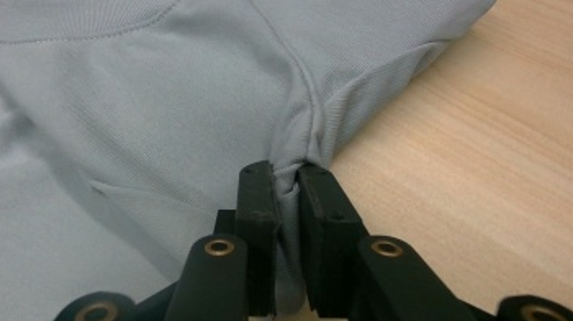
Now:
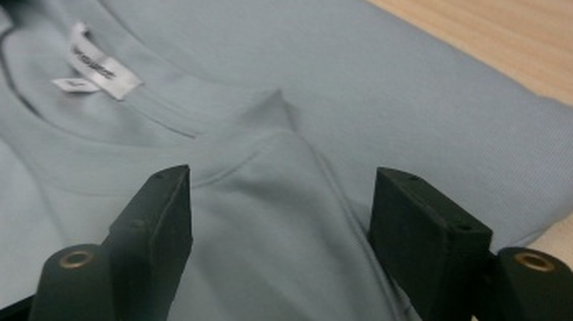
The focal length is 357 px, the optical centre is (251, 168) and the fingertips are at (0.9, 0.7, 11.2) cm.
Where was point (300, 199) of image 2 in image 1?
[232, 25]
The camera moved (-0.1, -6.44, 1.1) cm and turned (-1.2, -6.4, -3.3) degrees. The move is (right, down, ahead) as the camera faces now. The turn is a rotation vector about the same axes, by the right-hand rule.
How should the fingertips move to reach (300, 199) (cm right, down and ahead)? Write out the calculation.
In image 1: (232, 25)
Lens distortion: small
With the camera's turn undone = (232, 25) rotated by (1.2, 6.4, 3.3) degrees = (280, 16)
Disparity in y = 16 - 199 = -183 px
Pixels from centre = 16 - 168 = -152 px
Depth = (focal length * move down - pixels from centre * move ahead) / disparity = (357 * (-6.44) - (-152) * 1.1) / (-183) = (-2299.08 - (-167.2)) / (-183) = -2131.88 / (-183) = 11.6 cm
Right of the camera = (x - centre x) * depth / focal length = (300 - 251) * 11.6 / 357 = 1.6 cm
Down from the camera = (y - centre y) * depth / focal length = (199 - 168) * 11.6 / 357 = 1.0 cm
From the fingertips = (right, down, depth) - fingertips = (1.6, 1.0, 11.6) - (0.9, 0.7, 11.2) = (0.7, 0.3, 0.4) cm
Between the fingers? yes
